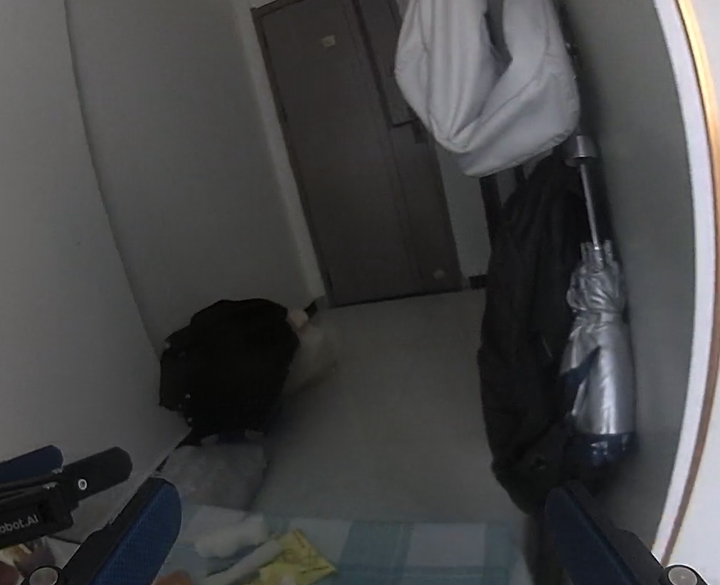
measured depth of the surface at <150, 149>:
152.2 centimetres
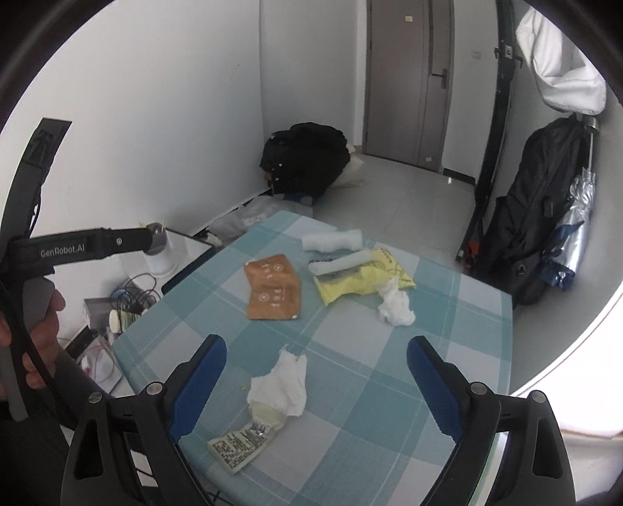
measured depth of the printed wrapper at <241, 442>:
16.2 centimetres
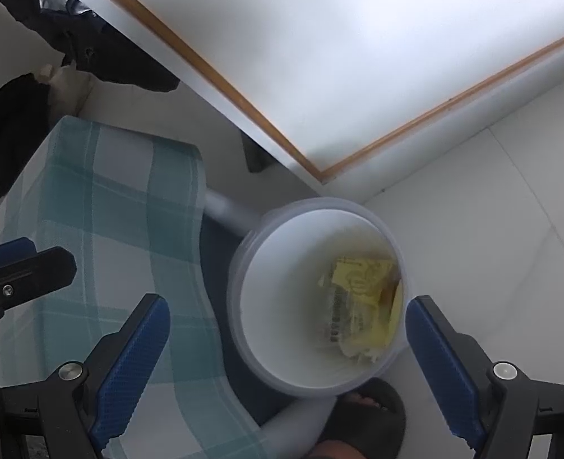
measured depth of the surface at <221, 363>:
36.4 centimetres
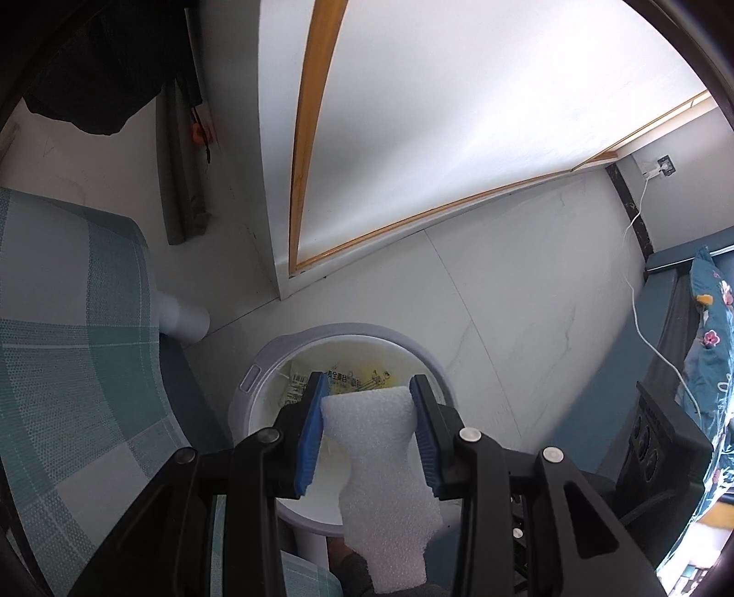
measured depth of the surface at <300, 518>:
20.0 centimetres
